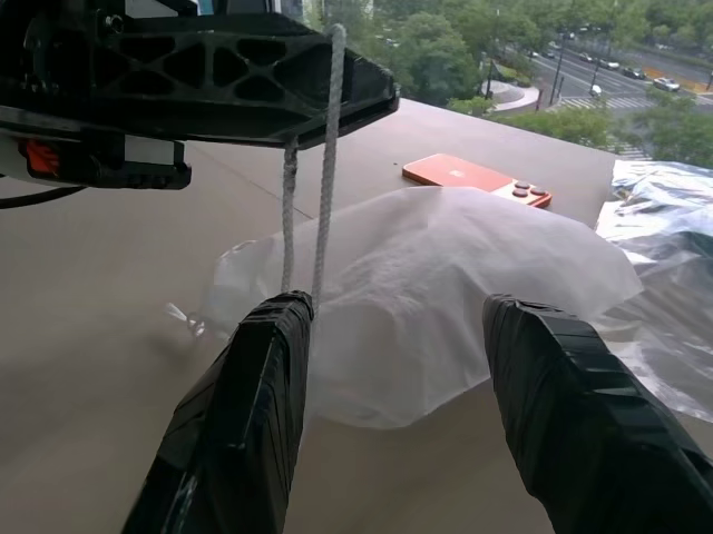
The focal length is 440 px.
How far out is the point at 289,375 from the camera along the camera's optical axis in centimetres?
7.2

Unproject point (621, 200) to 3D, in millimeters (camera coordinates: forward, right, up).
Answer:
(362, 224, 55)

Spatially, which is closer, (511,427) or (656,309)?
(511,427)

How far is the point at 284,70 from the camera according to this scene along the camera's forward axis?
0.094 metres

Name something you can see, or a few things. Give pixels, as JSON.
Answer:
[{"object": "white cords", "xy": [329, 147]}, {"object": "drawstring bag", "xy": [446, 294]}, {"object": "orange phone", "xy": [474, 179]}]

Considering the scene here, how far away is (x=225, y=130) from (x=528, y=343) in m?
0.080

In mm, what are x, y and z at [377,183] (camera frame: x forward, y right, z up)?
(476, 29, 90)

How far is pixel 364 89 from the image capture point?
0.312 feet

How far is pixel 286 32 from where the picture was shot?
92mm

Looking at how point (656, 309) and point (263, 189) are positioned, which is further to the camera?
point (263, 189)

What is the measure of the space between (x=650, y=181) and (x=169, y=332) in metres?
0.393

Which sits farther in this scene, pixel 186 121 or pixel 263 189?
pixel 263 189

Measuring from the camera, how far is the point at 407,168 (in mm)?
487

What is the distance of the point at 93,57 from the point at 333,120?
58 millimetres

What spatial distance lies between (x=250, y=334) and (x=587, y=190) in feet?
1.492

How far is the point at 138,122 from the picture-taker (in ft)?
0.351

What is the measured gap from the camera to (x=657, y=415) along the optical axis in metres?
0.059

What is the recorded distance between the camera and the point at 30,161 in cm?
12.4
